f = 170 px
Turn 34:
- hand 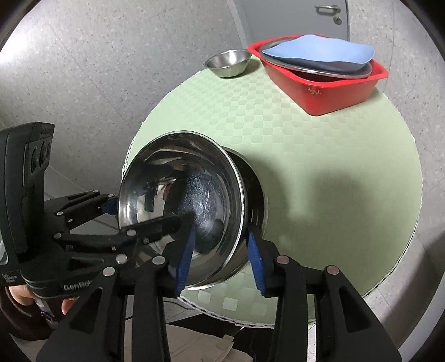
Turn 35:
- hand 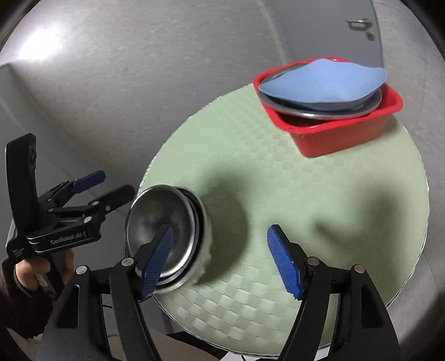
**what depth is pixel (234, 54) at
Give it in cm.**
102.3 centimeters, roughly.

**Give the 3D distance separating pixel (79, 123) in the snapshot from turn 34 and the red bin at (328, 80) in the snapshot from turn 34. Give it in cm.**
approx 136.8 centimeters

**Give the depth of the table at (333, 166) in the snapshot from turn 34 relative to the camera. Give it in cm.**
Around 19.6 centimeters.

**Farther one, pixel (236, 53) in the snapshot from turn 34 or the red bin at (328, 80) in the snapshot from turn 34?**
pixel (236, 53) in the snapshot from turn 34

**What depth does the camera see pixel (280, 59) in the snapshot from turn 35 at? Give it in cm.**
Roughly 112.5 centimeters from the viewpoint.

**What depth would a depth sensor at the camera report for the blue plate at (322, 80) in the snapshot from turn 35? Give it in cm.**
The camera is 22.7 centimeters from the blue plate at (322, 80) in the snapshot from turn 35.

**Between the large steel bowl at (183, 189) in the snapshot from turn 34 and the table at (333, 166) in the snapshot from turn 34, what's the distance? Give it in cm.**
It's about 19.6 centimeters.

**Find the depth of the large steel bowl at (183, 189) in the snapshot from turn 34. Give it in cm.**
Its depth is about 17.7 centimeters.

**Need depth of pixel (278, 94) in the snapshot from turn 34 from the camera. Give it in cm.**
About 29.3 centimeters.

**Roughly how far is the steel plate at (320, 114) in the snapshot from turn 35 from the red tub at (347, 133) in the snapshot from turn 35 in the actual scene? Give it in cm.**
It comes to 5.6 centimeters.

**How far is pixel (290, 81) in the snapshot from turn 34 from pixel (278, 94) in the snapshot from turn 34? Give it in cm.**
It comes to 8.7 centimeters.

